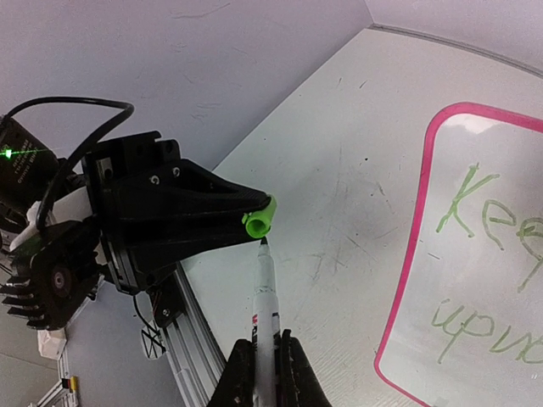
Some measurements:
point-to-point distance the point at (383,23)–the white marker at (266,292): 32 inches
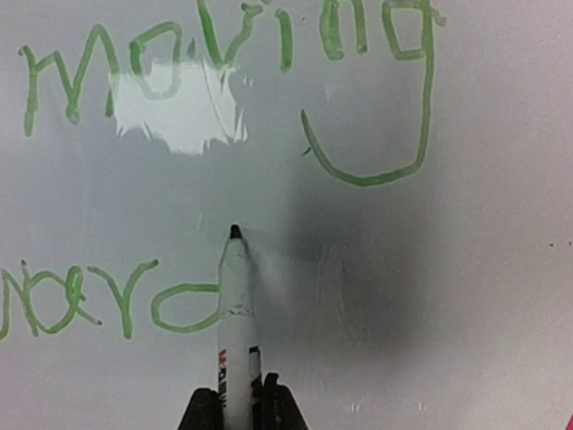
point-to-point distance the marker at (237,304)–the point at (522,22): 5 inches
